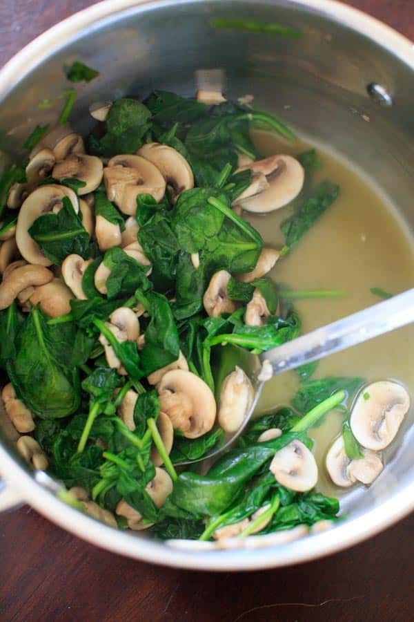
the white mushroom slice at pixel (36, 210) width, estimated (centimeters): 4.3
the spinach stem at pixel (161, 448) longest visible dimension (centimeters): 3.4
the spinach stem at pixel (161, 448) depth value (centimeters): 44.0
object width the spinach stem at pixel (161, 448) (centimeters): 0.4
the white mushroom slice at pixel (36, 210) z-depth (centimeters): 46.3
